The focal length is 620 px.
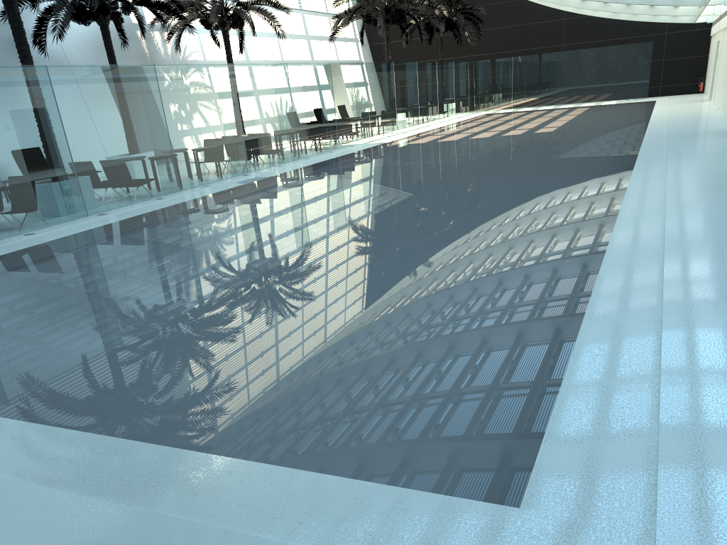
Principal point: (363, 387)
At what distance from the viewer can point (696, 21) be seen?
1216 inches

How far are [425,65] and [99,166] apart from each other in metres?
20.5

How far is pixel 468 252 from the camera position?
23.3 ft

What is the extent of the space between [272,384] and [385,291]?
6.98 feet

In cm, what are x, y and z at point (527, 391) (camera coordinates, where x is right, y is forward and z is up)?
(102, 385, -2)

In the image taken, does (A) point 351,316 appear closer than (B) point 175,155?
Yes

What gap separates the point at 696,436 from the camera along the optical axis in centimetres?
314

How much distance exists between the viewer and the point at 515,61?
34.1 m

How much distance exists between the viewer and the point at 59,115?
37.1 feet

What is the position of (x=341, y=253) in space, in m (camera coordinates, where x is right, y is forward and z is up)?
(-0.27, 7.60, 1.64)

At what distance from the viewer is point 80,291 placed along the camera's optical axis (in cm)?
709

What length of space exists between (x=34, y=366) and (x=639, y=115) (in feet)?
80.9

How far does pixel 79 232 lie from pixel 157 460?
8.81m

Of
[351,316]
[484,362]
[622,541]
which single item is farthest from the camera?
[351,316]

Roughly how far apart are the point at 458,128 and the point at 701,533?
85.0 ft

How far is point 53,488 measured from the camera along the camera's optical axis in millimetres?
3278

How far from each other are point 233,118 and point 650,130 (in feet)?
38.5

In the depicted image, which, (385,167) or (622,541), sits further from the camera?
(385,167)

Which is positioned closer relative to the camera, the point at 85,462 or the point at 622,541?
the point at 622,541

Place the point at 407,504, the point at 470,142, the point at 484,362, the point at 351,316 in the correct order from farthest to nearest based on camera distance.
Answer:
the point at 470,142, the point at 351,316, the point at 484,362, the point at 407,504

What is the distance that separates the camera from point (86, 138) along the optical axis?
11914mm

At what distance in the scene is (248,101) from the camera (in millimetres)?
16436

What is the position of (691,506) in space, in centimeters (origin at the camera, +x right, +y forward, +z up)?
(141, 266, -51)
